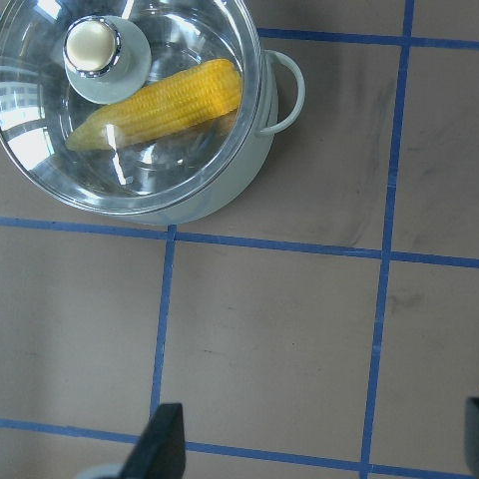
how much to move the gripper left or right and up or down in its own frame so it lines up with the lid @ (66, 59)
17.2 centimeters to the left and 17.3 centimeters up.
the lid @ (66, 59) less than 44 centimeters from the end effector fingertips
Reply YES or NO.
YES.
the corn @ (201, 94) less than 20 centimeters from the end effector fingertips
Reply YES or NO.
NO.
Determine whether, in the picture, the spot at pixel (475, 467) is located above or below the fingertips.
Below.
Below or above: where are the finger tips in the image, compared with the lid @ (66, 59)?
Below.
